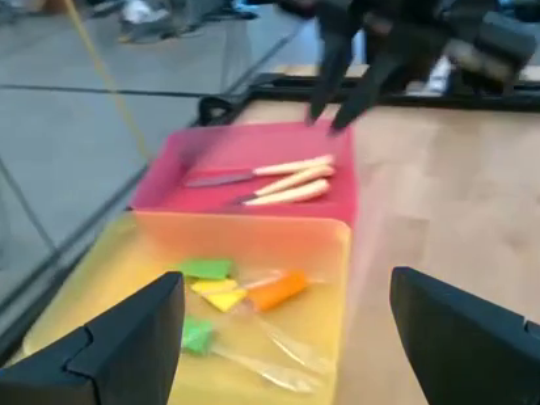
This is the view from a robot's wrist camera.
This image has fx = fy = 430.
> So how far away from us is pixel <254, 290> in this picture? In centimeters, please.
approximately 43.6 cm
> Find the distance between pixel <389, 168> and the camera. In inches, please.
approximately 23.2 in
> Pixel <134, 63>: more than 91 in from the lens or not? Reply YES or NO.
YES
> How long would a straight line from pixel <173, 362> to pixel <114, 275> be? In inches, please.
approximately 16.0 in
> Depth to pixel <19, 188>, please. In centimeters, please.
approximately 240.6 cm
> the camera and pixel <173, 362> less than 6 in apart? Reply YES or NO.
YES
